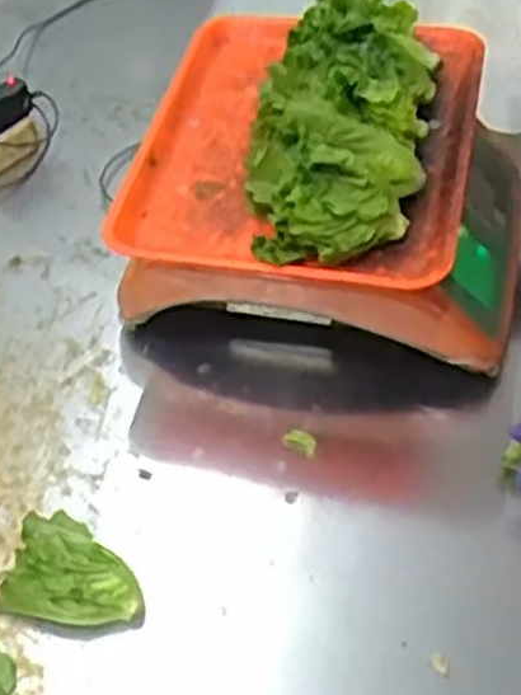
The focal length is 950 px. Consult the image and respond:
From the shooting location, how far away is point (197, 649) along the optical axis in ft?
1.856

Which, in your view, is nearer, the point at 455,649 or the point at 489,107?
the point at 455,649

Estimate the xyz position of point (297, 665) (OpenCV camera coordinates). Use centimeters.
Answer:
(2.2, 19.0, 55.8)

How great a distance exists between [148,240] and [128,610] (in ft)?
0.802

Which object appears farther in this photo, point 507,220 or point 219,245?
point 507,220

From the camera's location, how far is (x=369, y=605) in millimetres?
586

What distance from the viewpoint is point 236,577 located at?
59.4 cm

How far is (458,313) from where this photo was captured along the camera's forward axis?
0.653 meters

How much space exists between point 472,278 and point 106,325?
0.930 feet

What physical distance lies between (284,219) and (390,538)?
0.727 feet

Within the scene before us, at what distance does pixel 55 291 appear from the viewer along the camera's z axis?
0.786m

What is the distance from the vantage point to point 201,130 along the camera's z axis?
0.729 meters

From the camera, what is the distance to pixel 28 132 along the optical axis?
88.4 cm

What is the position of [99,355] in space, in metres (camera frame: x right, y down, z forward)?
(-0.125, 0.006, 0.733)

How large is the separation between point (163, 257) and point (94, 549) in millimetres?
195

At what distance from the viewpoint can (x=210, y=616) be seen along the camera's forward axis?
57.9 cm

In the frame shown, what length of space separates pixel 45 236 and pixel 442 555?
437 millimetres

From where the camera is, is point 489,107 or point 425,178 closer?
point 425,178

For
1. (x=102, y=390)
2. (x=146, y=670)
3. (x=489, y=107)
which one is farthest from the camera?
(x=489, y=107)

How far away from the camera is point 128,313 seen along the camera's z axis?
0.716 meters

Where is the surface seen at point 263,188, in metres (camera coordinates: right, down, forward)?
(0.002, -0.104, 0.634)

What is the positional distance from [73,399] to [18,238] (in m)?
0.198

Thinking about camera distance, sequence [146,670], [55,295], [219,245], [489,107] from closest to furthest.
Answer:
[146,670], [219,245], [55,295], [489,107]
